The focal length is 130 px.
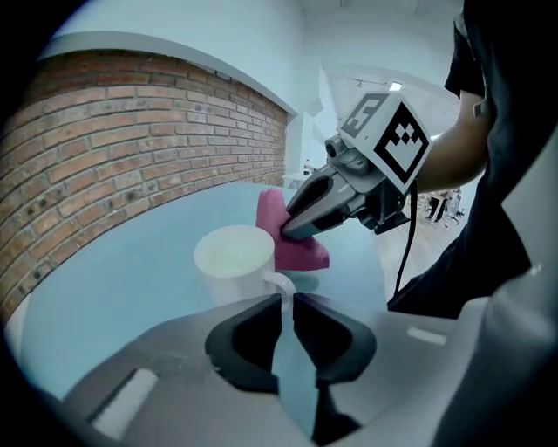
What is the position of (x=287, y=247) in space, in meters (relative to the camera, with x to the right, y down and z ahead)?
(0.009, 0.028, 0.176)

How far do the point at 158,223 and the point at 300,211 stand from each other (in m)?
0.461

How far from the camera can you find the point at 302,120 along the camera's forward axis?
1.162 meters

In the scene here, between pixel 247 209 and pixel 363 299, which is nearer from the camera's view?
pixel 363 299

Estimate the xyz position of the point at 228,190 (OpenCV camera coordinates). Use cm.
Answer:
(-26.7, -18.7, 64.2)

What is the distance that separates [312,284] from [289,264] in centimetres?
6.0

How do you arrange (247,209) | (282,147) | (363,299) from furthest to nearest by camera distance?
1. (282,147)
2. (247,209)
3. (363,299)

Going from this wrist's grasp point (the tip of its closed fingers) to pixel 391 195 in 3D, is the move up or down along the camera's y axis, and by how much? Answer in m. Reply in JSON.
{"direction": "up", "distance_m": 0.082}

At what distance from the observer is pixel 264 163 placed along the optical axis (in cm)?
110.4

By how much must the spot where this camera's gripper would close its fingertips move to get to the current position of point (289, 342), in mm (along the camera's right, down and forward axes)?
(3, 85, 17)

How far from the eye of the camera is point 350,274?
219 mm

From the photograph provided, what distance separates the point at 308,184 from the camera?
0.567 feet

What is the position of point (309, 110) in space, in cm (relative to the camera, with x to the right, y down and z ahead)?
(32.8, -129.6, 116.4)

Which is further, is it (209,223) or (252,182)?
(252,182)

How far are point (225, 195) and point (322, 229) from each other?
552 millimetres

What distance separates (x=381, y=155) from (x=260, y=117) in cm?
115.2

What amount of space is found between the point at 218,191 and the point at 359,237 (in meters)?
0.643

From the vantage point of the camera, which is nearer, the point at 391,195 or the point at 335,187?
the point at 391,195

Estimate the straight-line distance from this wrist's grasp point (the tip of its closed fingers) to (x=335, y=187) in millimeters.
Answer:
110

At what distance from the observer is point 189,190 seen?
1.900 ft

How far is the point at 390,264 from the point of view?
1214 mm

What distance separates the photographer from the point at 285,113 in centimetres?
113.7

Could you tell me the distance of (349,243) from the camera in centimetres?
30.2

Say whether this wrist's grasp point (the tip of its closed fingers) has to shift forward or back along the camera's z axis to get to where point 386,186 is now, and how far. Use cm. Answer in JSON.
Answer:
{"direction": "back", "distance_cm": 2.0}

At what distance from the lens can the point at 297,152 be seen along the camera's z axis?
1337mm

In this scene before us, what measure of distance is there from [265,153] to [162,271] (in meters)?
1.148

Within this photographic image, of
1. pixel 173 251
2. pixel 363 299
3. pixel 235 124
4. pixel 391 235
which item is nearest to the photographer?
pixel 363 299
